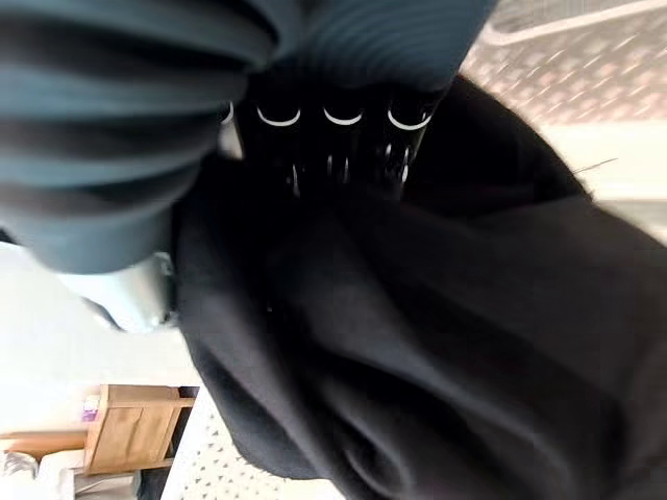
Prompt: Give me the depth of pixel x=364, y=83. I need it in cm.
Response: About 7.2 cm

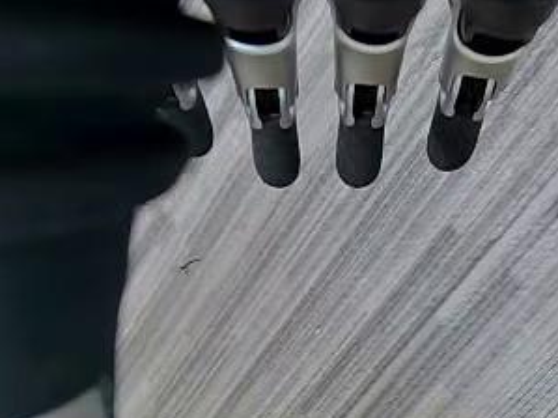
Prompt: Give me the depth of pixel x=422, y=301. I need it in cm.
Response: About 69.6 cm

